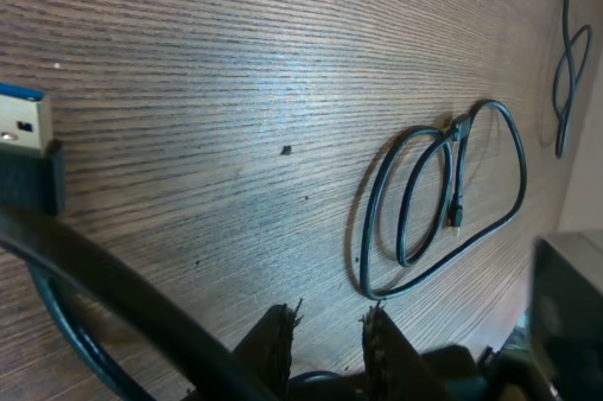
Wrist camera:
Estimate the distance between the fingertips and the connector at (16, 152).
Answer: The connector at (16, 152) is located 3.2 inches from the end effector's fingertips.
